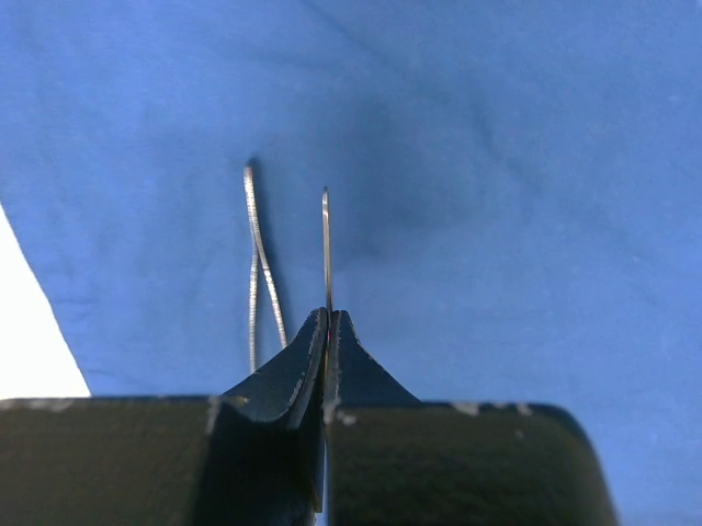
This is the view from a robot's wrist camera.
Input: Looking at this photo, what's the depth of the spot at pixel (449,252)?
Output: 16.6 cm
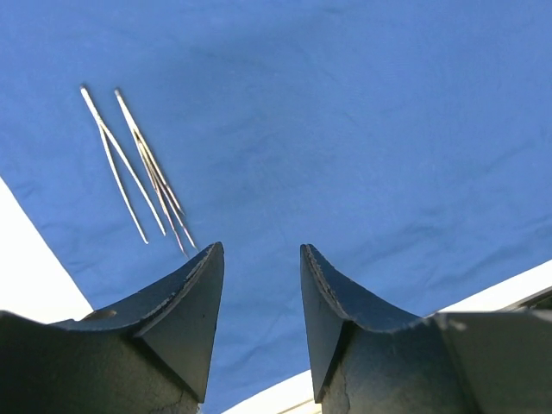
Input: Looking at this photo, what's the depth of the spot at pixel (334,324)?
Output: 7.1 cm
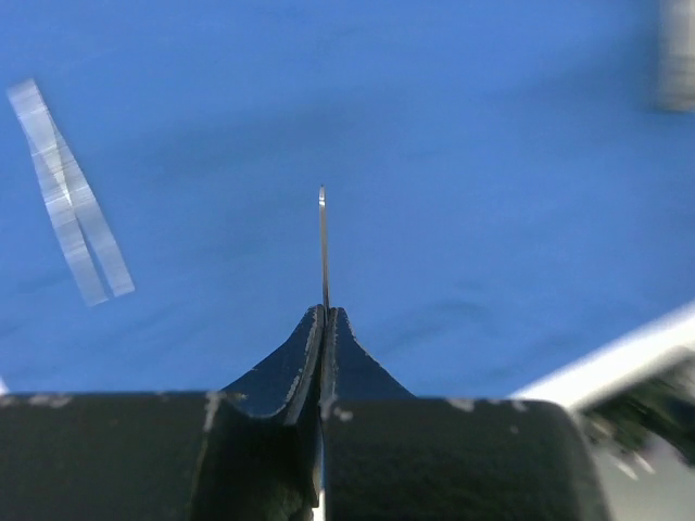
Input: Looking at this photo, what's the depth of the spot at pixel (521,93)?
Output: 33.8 cm
